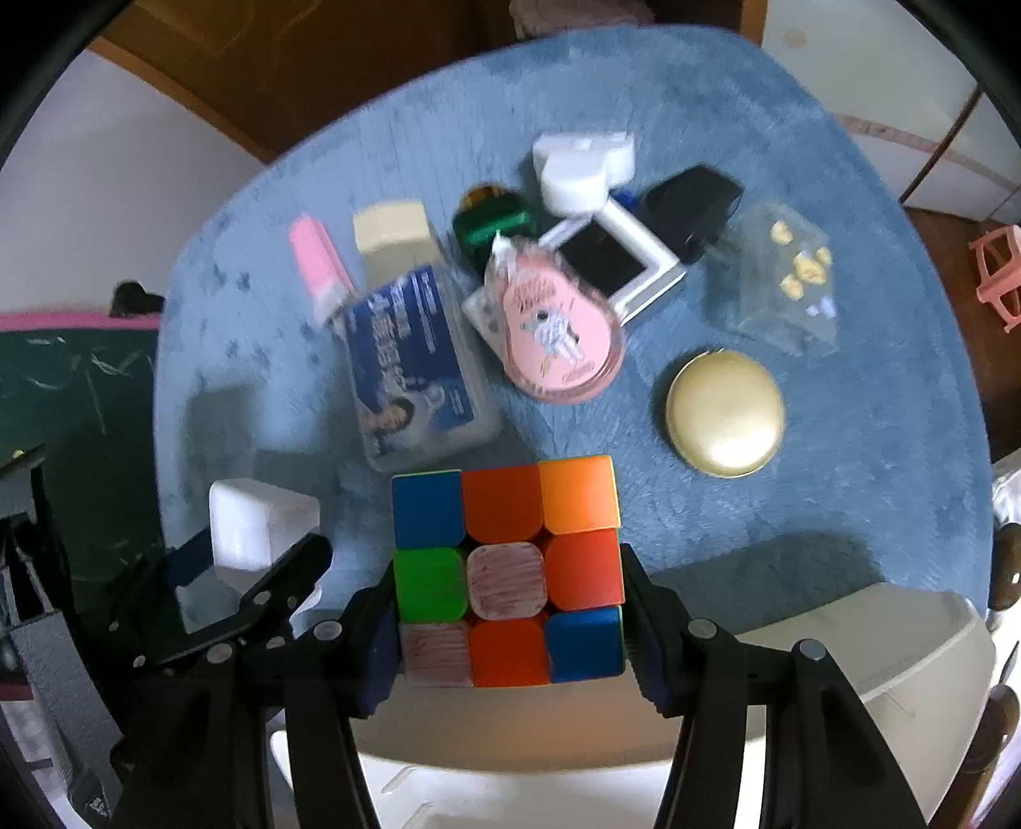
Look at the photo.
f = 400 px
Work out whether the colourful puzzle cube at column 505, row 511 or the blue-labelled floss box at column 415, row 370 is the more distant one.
blue-labelled floss box
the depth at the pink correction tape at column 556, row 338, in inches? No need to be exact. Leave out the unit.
6
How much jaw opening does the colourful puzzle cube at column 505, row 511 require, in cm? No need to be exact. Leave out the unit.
2
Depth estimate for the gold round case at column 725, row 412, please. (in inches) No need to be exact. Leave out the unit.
6
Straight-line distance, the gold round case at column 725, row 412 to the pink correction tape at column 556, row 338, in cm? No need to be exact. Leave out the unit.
8
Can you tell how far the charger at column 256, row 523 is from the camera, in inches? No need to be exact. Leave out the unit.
6
